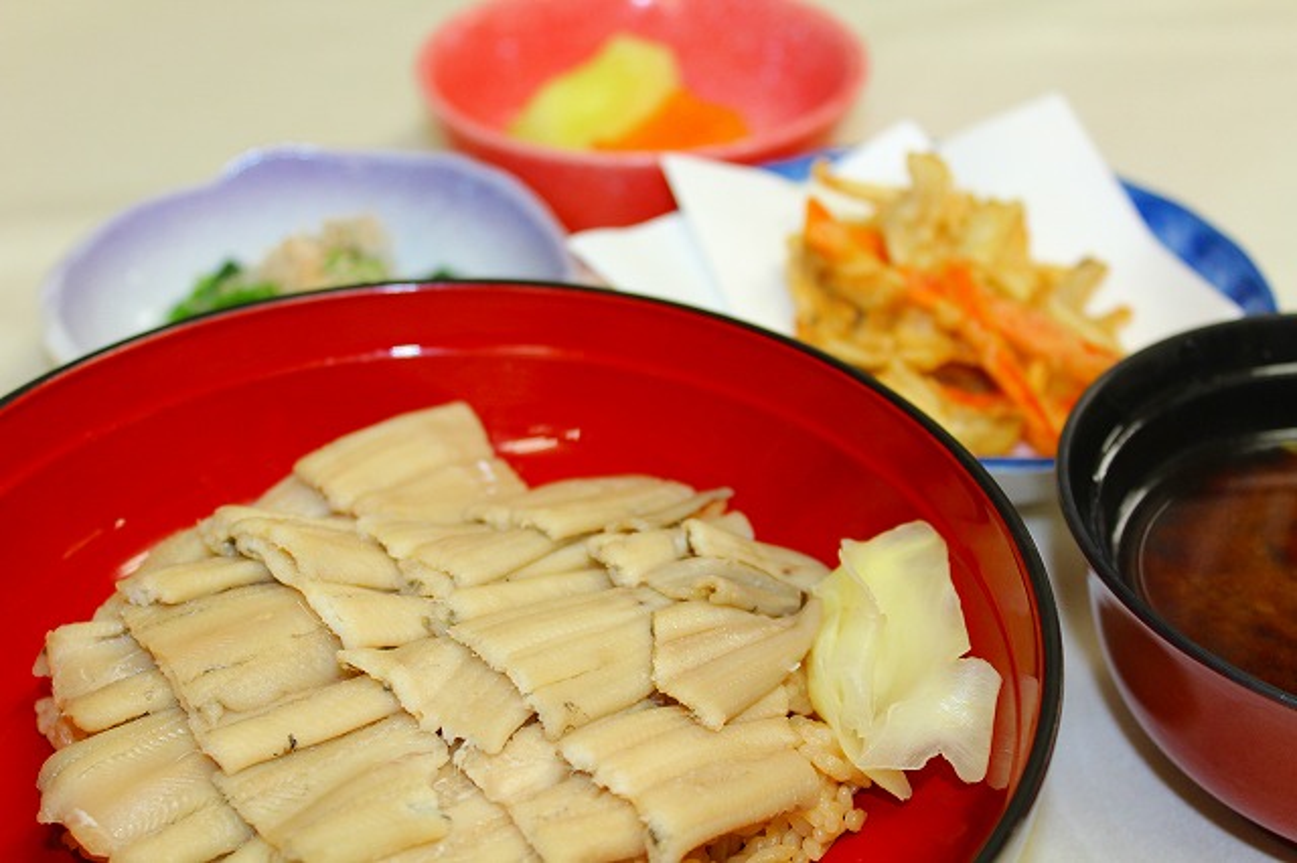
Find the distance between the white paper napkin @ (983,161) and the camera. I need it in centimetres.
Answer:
53.0 cm
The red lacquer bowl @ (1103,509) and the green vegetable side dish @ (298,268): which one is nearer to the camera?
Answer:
the red lacquer bowl
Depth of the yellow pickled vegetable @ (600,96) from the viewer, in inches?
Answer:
22.7 in
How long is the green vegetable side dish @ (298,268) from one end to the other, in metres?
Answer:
0.073 m
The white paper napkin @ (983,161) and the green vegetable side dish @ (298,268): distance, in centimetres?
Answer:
18.4 cm
